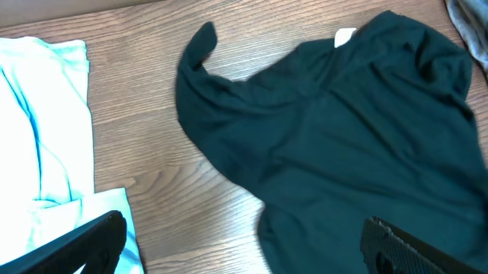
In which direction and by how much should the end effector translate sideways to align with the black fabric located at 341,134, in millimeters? 152mm to the right.
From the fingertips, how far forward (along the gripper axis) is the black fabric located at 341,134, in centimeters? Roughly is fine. Roughly 28cm.
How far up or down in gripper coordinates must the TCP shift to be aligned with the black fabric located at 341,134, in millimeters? 95mm down.
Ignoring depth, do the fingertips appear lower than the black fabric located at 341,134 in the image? Yes.
